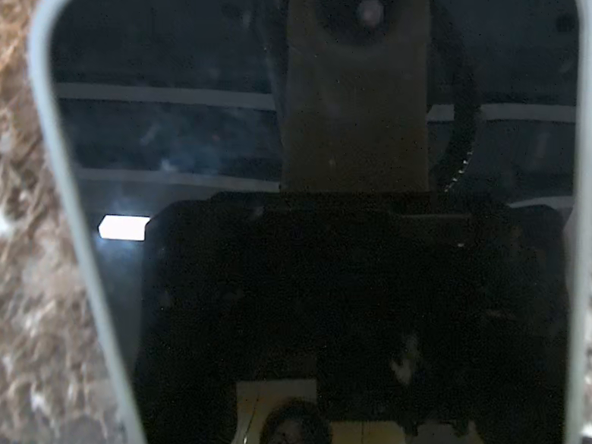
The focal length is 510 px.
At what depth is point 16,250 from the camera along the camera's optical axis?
15.0 centimetres

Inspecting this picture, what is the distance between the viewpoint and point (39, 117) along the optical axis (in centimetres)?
14.8

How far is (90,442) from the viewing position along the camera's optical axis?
15.1 centimetres

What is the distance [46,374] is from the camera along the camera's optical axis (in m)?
0.151

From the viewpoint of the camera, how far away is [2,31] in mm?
148

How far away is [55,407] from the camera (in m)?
0.151

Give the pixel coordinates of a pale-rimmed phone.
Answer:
(321, 168)

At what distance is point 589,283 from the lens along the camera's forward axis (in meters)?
0.145

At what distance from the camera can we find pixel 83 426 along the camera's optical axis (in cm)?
15.1

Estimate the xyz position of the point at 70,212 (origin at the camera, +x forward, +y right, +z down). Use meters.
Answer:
(0.149, -0.060, -0.003)
